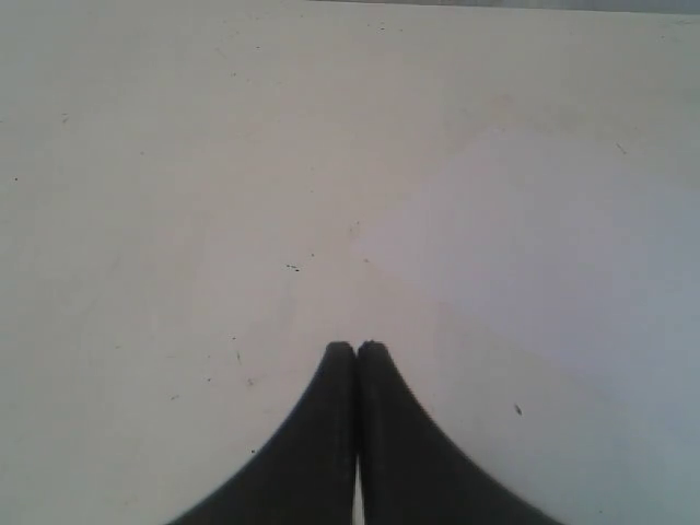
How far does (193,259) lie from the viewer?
319mm

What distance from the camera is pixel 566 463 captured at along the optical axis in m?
0.23

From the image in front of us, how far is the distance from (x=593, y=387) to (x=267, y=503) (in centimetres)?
24.0

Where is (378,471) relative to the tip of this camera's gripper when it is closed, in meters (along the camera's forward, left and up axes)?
(-0.048, -0.002, 0.001)

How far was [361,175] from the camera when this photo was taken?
1.282ft

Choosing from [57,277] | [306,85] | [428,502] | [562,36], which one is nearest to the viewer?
[428,502]

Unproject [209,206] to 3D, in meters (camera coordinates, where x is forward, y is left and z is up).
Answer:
(0.357, 0.092, 0.021)

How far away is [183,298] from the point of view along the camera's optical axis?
0.969ft

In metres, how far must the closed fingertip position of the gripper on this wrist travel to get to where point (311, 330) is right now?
0.16

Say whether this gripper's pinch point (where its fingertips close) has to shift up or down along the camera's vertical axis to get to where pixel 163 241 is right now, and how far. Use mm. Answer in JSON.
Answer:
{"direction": "up", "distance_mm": 30}

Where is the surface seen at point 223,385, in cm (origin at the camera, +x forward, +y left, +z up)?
(25.5, 5.9, -7.0)

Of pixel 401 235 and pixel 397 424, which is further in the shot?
pixel 401 235

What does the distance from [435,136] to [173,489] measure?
31.7 cm

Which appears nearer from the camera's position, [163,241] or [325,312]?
[325,312]

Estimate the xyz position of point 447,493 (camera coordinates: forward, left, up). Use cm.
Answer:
(6.5, -1.2, -3.1)

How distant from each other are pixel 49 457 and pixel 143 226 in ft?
0.49

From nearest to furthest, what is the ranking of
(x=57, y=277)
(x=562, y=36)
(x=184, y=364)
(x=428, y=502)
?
(x=428, y=502) < (x=184, y=364) < (x=57, y=277) < (x=562, y=36)

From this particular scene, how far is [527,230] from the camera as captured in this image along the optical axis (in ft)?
1.15

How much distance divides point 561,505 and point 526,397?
4.9 centimetres

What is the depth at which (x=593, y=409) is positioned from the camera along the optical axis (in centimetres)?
25.2

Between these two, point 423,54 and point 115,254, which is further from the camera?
point 423,54

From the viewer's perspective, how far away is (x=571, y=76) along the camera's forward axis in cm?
53.0

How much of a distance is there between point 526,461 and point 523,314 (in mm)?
85

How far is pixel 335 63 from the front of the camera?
530 mm

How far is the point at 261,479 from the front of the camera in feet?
0.22

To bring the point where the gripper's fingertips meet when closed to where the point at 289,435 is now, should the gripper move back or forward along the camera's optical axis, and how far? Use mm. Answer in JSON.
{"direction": "back", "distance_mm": 39}

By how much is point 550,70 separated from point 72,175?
440 mm
